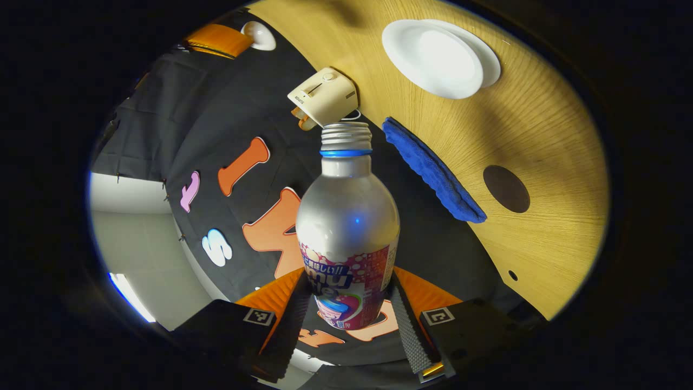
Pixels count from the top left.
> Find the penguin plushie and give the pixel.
I don't see any penguin plushie in this image.
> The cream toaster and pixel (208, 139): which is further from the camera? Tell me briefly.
Pixel (208, 139), by depth.
